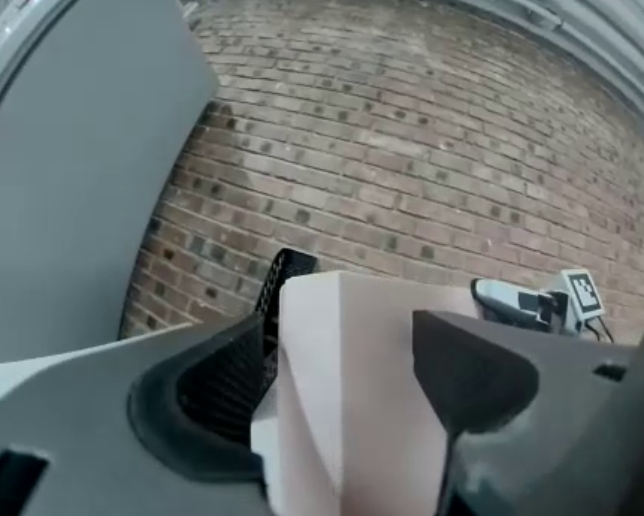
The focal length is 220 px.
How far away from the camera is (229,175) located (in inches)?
25.06

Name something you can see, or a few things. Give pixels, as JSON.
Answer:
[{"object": "file holder", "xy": [283, 275]}]

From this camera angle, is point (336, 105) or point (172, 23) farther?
point (336, 105)

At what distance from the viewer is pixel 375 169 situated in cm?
60.3

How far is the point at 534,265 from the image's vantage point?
0.56 m

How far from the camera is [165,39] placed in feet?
1.06

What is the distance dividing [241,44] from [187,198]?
2.275 feet

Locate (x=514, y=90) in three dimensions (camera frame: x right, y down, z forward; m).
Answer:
(0.783, -0.632, 0.557)

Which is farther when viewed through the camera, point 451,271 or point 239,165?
point 239,165

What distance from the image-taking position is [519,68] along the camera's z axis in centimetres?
55.0

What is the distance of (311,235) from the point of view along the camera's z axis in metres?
0.62

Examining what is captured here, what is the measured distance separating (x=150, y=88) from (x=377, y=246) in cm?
71.6

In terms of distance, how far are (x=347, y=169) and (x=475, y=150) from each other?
43.6 centimetres

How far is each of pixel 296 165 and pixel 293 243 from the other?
230 millimetres

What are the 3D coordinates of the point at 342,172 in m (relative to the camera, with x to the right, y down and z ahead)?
(0.059, -0.243, 0.611)

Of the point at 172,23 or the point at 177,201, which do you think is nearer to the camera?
the point at 172,23

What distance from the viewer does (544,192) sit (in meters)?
0.56

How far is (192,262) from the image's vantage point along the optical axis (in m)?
0.64
